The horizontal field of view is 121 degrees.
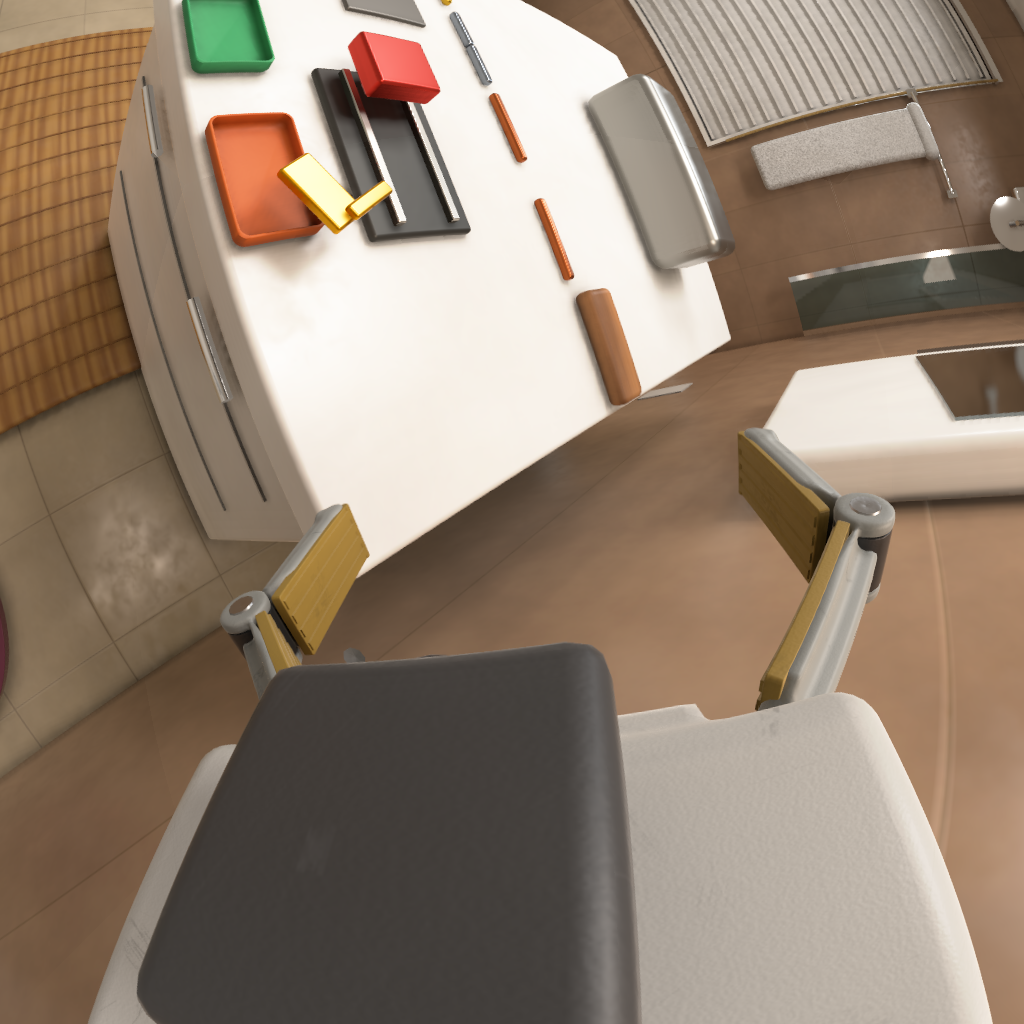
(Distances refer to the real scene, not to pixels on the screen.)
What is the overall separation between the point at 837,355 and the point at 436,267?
1.534 meters

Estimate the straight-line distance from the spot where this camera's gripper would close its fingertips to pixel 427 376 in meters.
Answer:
0.285

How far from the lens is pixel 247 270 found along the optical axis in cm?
29.5

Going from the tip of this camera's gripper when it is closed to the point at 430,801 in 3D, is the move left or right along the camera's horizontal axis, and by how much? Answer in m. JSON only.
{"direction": "left", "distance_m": 0.016}

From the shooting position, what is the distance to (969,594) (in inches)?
11.28

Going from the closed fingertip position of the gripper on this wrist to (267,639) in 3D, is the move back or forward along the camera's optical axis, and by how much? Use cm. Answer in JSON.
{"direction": "back", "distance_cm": 6.2}

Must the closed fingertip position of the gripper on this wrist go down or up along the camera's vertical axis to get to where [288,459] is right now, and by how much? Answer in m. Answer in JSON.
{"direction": "up", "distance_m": 0.034}

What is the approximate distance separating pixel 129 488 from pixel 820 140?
9.046 ft

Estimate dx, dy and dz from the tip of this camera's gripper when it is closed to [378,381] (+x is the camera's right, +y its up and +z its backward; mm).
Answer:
(-121, 102, -209)

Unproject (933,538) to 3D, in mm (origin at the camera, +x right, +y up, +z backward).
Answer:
(445, -28, -375)

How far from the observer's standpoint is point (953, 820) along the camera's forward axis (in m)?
0.150

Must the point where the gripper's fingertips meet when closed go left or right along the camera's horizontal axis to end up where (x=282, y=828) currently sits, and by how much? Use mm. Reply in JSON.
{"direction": "left", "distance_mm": 26}

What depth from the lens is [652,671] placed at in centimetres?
39.9

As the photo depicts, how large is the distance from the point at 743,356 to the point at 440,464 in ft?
6.512

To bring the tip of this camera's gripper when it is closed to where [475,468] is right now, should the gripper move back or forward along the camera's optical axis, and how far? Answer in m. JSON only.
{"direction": "forward", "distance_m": 0.284}

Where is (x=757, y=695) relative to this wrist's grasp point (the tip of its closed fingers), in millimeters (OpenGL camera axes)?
(178, -147, -149)

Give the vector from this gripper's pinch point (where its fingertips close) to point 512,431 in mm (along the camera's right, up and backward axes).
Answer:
(-10, 77, -322)

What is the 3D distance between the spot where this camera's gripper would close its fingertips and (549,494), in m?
0.830

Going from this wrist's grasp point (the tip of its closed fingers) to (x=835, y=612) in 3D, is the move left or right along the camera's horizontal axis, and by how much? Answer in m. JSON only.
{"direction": "right", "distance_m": 0.055}

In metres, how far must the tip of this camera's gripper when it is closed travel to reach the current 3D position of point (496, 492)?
0.995
